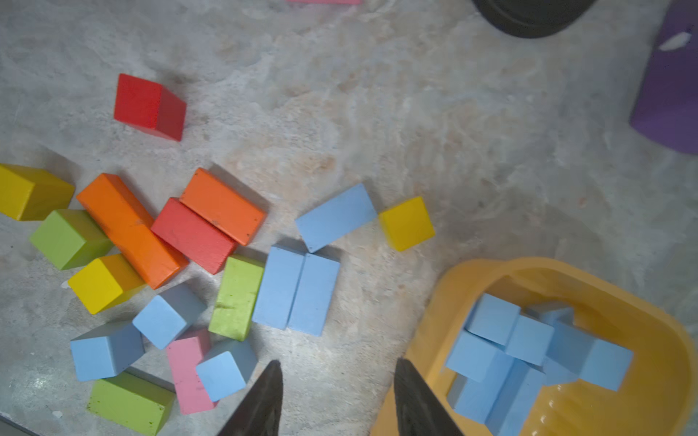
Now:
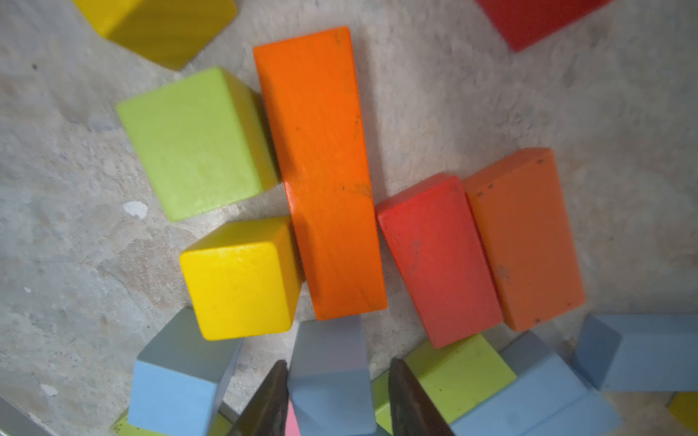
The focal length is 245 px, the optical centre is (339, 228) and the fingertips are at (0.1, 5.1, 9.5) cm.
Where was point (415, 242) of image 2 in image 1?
[171, 230]
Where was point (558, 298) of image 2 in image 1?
[249, 219]
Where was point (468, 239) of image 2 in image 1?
[191, 217]
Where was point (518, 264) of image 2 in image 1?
[219, 215]
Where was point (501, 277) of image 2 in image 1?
[216, 225]
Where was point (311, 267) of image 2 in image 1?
[138, 268]
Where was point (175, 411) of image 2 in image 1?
[96, 361]
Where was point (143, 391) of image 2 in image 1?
[79, 358]
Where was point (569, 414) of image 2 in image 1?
[306, 273]
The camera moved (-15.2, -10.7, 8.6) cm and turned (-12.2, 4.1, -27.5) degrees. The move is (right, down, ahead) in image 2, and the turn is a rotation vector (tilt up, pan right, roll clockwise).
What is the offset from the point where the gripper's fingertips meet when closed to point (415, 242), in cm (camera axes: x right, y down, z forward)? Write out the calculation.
In image 1: (171, 230)
Lens distortion: small
Corrected for the turn = (171, 230) rotated by (12.2, -4.1, 27.5) degrees = (167, 85)
Shift in x = 167 - 415 = -248 px
Pixels from centre = 167 - 339 = -172 px
Depth = (focal length · move right - pixels from centre · move ahead) / shift = (245 · (-15.2) - (-172) · 8.6) / (-248) = (-3724 - (-1479.2)) / (-248) = -2244.8 / (-248) = 9.1 cm
Right of the camera = (x - centre x) · depth / focal length = (415 - 339) · 9.1 / 245 = 2.8 cm
Down from the camera = (y - centre y) · depth / focal length = (242 - 228) · 9.1 / 245 = 0.5 cm
Offset = (right, down, depth) - fingertips = (2.8, 0.5, 9.1) - (0.1, 5.1, 9.5) = (2.7, -4.6, -0.4) cm
Would closing now pinch that exact spot? no
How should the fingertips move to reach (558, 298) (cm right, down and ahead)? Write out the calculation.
In image 1: (249, 219)
Lens distortion: small
Corrected for the turn = (249, 219) rotated by (12.2, -4.1, 27.5) degrees = (253, 118)
Shift in x = 253 - 558 = -305 px
Pixels from centre = 253 - 339 = -86 px
Depth = (focal length · move right - pixels from centre · move ahead) / shift = (245 · (-15.2) - (-86) · 8.6) / (-305) = (-3724 - (-739.6)) / (-305) = -2984.4 / (-305) = 9.8 cm
Right of the camera ≈ 8.8 cm
Down from the camera ≈ 2.6 cm
Offset = (right, down, depth) - fingertips = (8.8, 2.6, 9.8) - (0.1, 5.1, 9.5) = (8.7, -2.5, 0.3) cm
Would closing now pinch that exact spot? no
